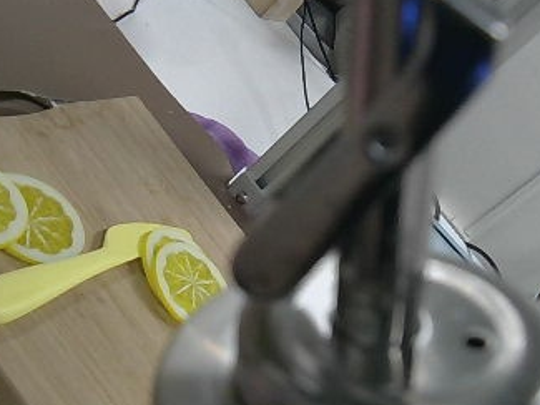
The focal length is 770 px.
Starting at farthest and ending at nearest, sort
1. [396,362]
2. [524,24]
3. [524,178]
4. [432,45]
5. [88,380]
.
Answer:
[524,178] → [524,24] → [88,380] → [396,362] → [432,45]

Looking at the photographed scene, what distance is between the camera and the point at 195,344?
15.7 centimetres

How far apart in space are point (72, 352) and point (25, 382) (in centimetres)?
3.2

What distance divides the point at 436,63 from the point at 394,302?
0.043 m

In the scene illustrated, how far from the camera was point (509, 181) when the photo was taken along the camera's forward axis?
7.744 ft

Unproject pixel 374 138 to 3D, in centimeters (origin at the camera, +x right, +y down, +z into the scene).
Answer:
(1.6, -1.0, 12.0)

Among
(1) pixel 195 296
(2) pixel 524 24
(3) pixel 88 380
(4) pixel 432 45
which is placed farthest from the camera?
(2) pixel 524 24

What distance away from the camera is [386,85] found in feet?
0.385

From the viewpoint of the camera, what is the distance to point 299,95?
1.139m

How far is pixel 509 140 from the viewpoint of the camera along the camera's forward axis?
233.3 centimetres

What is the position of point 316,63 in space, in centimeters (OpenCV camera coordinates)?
(7.7, -23.0, 129.6)

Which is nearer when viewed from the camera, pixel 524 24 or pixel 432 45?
pixel 432 45

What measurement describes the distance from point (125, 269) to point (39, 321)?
7.3 centimetres

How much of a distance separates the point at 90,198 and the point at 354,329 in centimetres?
32.4

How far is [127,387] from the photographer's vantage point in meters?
0.364

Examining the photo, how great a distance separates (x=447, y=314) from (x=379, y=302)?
0.021 m

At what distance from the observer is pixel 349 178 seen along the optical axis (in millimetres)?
123

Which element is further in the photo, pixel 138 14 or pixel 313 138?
pixel 138 14

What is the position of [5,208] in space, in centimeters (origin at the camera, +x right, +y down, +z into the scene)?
(-12.8, 0.3, 37.4)

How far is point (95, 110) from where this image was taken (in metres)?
0.499

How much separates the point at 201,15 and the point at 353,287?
0.984 metres

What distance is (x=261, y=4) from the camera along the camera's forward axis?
1.233m

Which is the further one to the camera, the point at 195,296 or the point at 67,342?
the point at 195,296
